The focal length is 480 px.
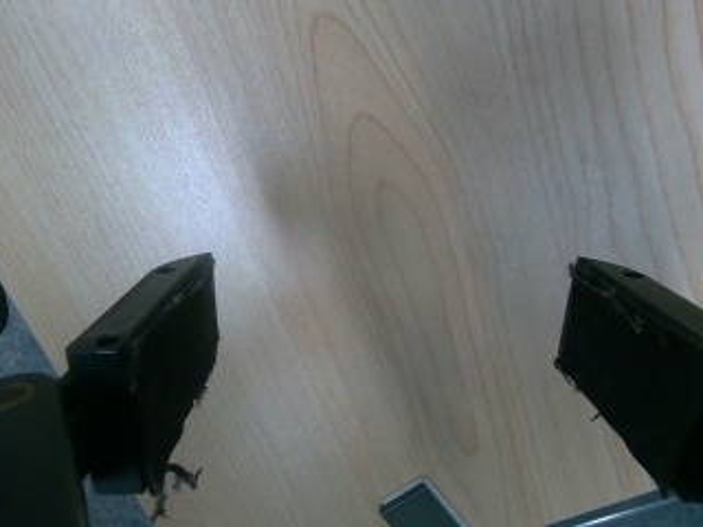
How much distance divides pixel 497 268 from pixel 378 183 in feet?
0.157

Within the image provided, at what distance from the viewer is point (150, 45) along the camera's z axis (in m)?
0.133

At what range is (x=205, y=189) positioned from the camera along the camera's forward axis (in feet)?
0.476

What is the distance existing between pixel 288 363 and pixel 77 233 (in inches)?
3.11

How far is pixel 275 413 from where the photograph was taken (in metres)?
0.167

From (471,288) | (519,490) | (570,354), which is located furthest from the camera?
(519,490)

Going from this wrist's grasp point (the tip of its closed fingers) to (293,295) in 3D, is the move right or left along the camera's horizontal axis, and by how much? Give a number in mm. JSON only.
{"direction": "left", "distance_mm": 26}

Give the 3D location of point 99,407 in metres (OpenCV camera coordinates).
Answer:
(-0.035, 0.020, 0.065)

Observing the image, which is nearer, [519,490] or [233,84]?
[233,84]

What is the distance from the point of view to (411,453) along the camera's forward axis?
174 mm

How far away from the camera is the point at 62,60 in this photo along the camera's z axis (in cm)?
13.3

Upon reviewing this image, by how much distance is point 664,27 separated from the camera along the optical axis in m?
0.137

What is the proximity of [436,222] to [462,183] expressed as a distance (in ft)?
0.047

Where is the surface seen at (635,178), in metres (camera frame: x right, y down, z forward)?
(0.088, -0.026, 0.149)

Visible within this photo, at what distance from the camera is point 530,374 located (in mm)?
167

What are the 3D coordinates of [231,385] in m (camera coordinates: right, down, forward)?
(-0.041, 0.042, 0.164)

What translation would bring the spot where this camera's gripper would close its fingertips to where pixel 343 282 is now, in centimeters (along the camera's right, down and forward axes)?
(-0.9, 0.0, 4.3)

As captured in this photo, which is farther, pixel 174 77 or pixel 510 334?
pixel 510 334

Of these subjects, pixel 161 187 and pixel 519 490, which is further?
pixel 519 490

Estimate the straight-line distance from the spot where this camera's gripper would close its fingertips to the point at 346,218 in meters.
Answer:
0.043

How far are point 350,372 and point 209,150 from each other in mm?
86

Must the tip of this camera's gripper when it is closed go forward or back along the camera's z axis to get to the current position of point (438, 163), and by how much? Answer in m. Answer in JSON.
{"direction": "forward", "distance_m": 0.033}

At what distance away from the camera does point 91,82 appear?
0.135 m

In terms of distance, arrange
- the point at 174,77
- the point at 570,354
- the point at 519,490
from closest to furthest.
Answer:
the point at 570,354 → the point at 174,77 → the point at 519,490

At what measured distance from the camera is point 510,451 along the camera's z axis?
0.176m

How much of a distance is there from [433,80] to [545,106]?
3.5 centimetres

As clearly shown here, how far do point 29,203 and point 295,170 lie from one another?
0.270ft
